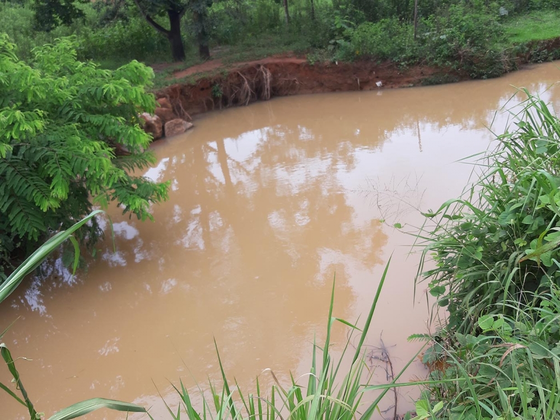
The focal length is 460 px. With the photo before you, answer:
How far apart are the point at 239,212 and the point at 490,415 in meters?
4.16

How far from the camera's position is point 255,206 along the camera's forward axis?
228 inches

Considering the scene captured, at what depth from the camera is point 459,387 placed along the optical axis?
197 cm

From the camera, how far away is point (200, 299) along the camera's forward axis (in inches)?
165

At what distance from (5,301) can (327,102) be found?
7.39 meters

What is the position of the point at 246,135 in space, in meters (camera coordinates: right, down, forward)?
(-0.64, -1.43, 8.77)

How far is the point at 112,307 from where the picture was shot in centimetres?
425

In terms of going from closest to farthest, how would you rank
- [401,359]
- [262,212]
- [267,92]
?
1. [401,359]
2. [262,212]
3. [267,92]

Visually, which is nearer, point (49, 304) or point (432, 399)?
point (432, 399)

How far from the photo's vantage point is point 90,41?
11.5 meters

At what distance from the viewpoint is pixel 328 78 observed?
35.0 feet

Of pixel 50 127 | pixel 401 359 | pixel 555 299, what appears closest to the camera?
pixel 555 299

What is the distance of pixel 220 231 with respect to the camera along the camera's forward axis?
17.5 ft

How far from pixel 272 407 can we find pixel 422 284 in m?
2.57

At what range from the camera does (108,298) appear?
14.3ft

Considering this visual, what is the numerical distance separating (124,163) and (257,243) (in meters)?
1.63

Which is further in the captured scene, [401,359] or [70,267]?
[70,267]

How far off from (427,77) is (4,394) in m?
9.48

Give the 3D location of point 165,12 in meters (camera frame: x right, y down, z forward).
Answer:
(-2.73, -4.71, 10.91)

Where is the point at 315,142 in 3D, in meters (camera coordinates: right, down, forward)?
(0.61, -1.15, 7.82)

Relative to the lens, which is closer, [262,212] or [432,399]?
[432,399]

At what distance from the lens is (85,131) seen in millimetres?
4281

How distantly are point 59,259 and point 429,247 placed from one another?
162 inches
